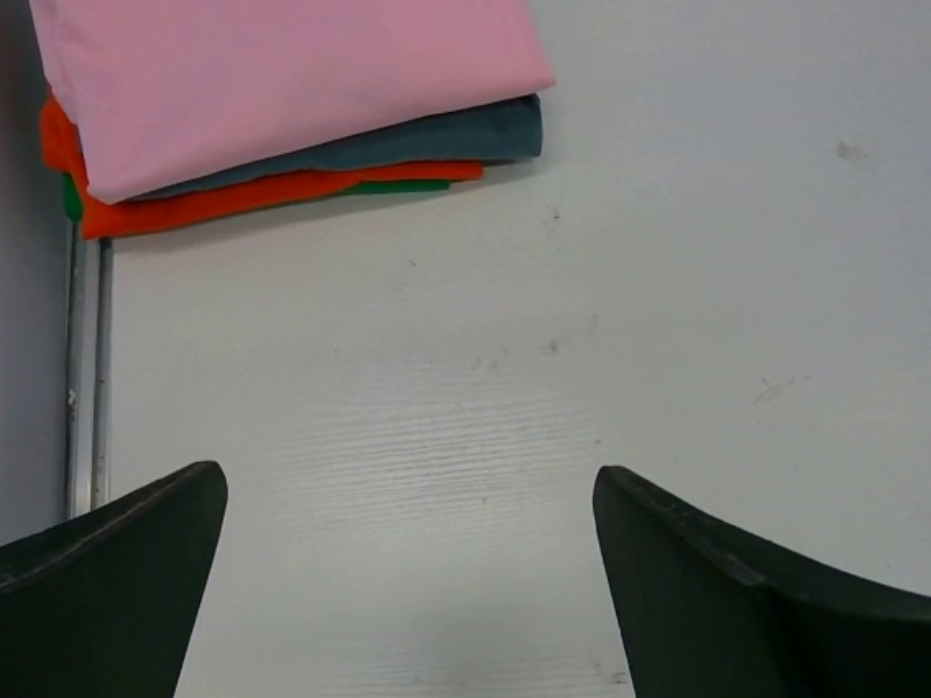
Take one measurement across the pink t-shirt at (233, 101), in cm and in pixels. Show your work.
Actual span ≈ 24.2 cm
Edges: (59, 101), (493, 101)
Span in the image = 493 − 59 = 434 px
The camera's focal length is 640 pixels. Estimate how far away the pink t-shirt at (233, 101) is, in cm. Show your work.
Distance from the camera = focal length × actual span ÷ span in the image = 640 × 24.2 ÷ 434 = 35.7 cm
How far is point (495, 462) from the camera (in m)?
0.376
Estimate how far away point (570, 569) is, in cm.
36.1
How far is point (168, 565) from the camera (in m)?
0.120
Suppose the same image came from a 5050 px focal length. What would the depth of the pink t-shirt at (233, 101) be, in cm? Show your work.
Distance from the camera = focal length × actual span ÷ span in the image = 5050 × 24.2 ÷ 434 = 281.6 cm
